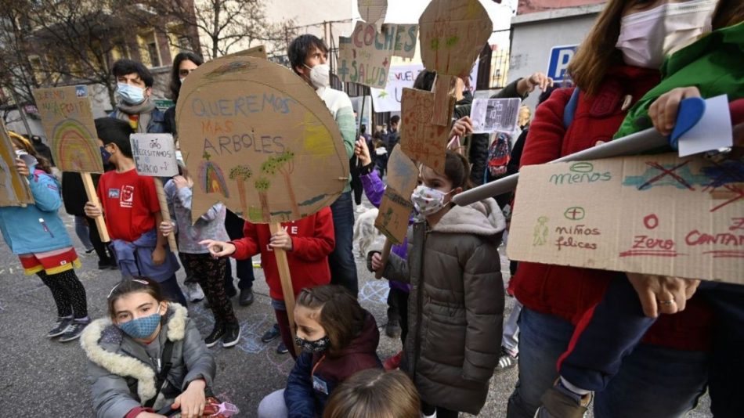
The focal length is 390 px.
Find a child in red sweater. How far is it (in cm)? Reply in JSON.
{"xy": [300, 257], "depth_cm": 174.9}
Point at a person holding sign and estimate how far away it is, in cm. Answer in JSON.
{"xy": [344, 117], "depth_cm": 172.6}
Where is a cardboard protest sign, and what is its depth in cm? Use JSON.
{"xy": [259, 142], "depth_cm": 122.4}
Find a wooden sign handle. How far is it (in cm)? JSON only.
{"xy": [286, 283], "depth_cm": 140.0}
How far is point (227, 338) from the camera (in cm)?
217.9
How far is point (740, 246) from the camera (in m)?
0.606
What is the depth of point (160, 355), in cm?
144.1
